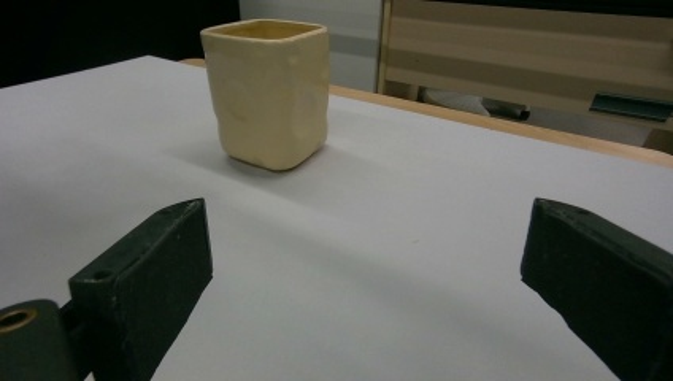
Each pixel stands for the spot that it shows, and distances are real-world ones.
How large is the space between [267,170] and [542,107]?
131.5 cm

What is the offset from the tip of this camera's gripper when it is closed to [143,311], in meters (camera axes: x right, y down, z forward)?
(-0.045, 0.016, -0.048)

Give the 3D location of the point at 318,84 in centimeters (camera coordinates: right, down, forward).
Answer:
(-1.5, -8.9, 29.1)

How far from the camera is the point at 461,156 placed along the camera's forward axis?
336 mm

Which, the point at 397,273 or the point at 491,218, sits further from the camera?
the point at 491,218

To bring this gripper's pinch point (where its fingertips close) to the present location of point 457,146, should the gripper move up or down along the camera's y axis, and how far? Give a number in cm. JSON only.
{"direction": "up", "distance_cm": 5.1}

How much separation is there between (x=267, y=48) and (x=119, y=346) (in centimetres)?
22.0

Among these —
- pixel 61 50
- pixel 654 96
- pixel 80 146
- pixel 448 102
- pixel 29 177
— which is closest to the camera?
pixel 29 177

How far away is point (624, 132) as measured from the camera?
1.618 metres

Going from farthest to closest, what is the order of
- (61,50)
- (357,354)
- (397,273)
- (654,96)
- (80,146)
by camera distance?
(654,96) → (61,50) → (80,146) → (397,273) → (357,354)

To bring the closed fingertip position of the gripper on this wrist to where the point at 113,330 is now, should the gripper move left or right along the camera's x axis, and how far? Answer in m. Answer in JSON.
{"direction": "left", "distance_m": 0.047}

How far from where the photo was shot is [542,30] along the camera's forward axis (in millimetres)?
1154

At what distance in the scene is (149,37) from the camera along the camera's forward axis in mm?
1139

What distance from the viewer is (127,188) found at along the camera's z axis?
0.283m

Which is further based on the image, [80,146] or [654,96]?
[654,96]

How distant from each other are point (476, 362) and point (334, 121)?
295 millimetres

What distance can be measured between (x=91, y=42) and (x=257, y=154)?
3.385 ft

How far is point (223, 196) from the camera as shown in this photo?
0.276m

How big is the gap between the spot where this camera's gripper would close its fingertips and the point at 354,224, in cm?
13.9

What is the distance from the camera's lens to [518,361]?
167 mm

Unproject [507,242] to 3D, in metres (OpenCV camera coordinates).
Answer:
(0.118, 0.036, 0.237)

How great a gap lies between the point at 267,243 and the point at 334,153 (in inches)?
5.35

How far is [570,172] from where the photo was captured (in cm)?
31.4

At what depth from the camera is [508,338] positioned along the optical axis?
0.177 metres

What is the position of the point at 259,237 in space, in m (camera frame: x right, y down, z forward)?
(-0.052, 0.032, 0.237)

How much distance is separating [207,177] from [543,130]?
412 mm

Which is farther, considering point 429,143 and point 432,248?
point 429,143
